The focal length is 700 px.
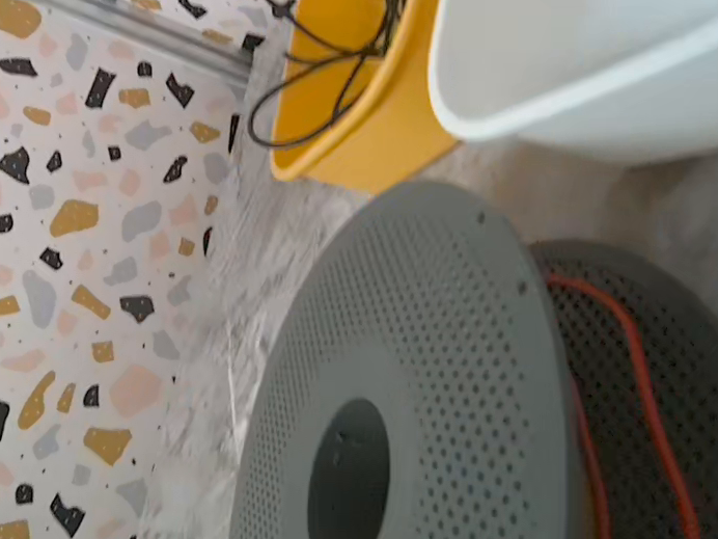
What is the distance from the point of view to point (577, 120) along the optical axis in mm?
211

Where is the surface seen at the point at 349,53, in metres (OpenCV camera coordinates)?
(-0.010, -0.130, 0.448)

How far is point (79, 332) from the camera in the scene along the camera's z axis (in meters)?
0.790

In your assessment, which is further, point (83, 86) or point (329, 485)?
point (83, 86)

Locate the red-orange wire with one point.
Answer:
[663,447]

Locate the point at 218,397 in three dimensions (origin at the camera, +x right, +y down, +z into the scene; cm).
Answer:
(-12.7, 10.2, 60.5)

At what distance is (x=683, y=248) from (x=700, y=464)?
62 millimetres

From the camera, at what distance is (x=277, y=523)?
27.7 cm

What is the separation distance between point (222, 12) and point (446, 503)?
2.428 feet

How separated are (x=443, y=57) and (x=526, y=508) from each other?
0.515 feet

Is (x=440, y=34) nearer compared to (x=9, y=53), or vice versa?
(x=440, y=34)

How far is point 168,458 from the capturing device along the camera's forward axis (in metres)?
0.697

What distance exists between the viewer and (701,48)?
165 mm

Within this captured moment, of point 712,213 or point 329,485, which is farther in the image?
point 329,485

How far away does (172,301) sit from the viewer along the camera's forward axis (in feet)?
2.767

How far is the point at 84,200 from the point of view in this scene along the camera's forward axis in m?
0.807

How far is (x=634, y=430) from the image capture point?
22.7 centimetres

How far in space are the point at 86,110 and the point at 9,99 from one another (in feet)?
0.310
